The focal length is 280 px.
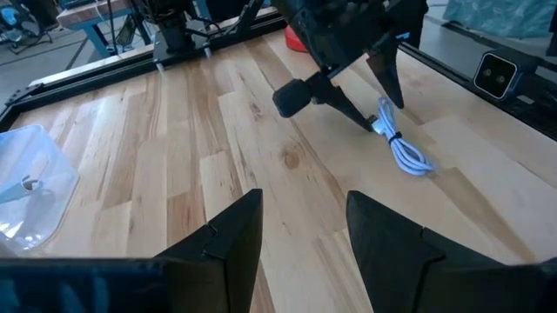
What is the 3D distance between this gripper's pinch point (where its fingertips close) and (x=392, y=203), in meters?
0.191

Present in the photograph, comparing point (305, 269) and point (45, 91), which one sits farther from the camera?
point (45, 91)

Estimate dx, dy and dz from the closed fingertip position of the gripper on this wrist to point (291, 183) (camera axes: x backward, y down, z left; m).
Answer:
(-0.204, 0.007, -0.003)

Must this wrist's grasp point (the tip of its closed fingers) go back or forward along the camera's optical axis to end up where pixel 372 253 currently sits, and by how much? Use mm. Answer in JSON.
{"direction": "back", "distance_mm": 28}

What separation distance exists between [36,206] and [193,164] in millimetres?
215

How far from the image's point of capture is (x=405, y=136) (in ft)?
1.087

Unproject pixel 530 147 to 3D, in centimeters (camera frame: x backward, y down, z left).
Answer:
(-28.6, -1.2, -25.7)

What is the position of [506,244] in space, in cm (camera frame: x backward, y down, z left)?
(-22.5, 6.9, -18.2)

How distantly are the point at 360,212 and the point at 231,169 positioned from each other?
0.901 feet

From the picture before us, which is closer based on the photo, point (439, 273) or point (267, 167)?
point (439, 273)

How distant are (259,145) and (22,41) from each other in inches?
224.38

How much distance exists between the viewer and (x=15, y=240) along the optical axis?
0.332m

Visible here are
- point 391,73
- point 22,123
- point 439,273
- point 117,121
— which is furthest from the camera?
point 22,123

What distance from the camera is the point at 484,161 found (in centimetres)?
28.5

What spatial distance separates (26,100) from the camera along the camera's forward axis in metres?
0.603

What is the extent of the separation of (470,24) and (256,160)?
2433 mm

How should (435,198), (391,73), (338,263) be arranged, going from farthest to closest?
(391,73), (435,198), (338,263)

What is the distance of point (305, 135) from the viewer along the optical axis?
366 millimetres

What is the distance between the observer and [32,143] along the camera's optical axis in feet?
1.178

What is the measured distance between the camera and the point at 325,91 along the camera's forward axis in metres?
0.310

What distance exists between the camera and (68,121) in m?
0.533

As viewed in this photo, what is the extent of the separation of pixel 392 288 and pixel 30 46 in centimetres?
578.8

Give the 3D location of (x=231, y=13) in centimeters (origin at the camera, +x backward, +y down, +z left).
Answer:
(-158.4, -82.6, 27.5)

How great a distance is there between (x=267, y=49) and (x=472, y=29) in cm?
217.6

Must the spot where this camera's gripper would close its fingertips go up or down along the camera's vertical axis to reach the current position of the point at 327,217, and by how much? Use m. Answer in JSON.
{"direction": "down", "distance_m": 0.038}

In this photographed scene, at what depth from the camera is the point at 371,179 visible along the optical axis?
29.7cm
